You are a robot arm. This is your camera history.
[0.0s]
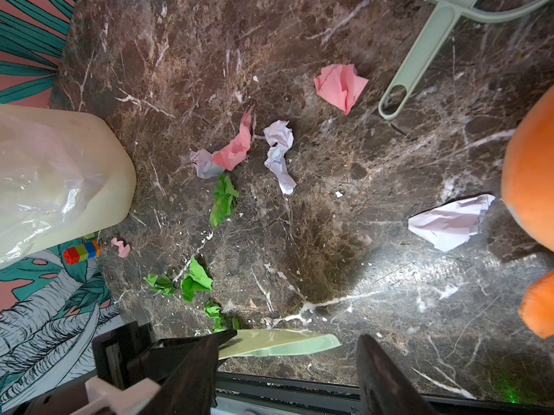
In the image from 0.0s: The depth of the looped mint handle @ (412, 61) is 18.8 centimetres.
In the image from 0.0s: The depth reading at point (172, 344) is 22.7 centimetres.
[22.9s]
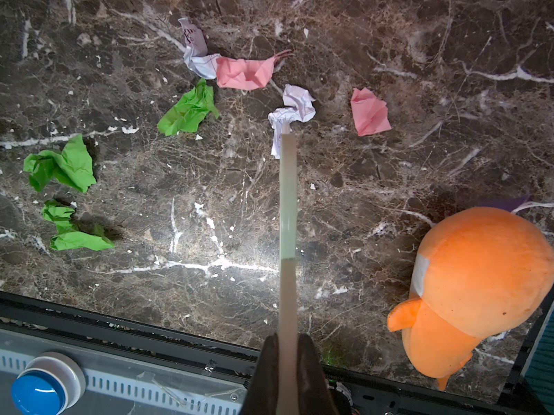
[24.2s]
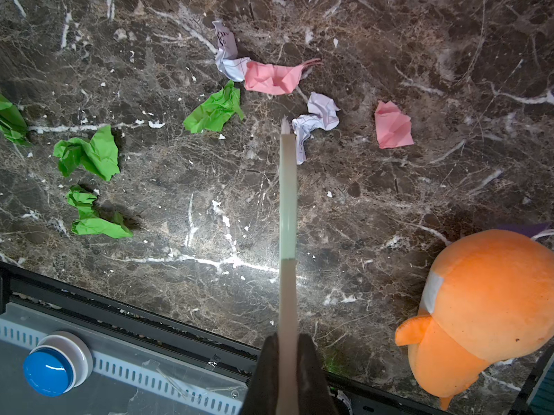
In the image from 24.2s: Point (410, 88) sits 25.9 centimetres from the camera.
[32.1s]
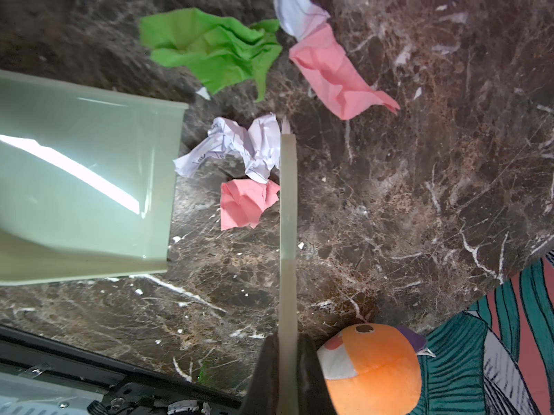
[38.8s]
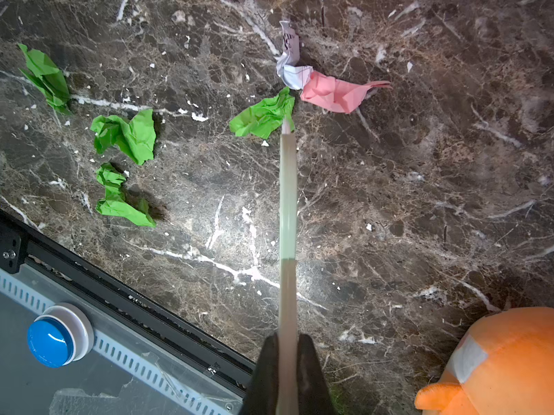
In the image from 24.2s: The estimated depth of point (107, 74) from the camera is 30.2 centimetres.
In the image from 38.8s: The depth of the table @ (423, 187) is 24.4 centimetres.
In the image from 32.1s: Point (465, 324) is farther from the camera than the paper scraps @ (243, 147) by 24.5 centimetres.
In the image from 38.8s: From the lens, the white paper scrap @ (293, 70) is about 23.0 centimetres away.
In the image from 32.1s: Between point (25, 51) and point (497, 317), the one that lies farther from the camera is point (497, 317).
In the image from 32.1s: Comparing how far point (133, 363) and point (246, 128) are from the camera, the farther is point (133, 363).
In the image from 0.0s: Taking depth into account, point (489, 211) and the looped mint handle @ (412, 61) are 13.0 centimetres apart.
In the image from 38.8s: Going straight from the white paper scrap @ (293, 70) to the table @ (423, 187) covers 17.5 centimetres.
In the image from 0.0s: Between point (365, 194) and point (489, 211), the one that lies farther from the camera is point (365, 194).
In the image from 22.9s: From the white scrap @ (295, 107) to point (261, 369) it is 23.9 centimetres.
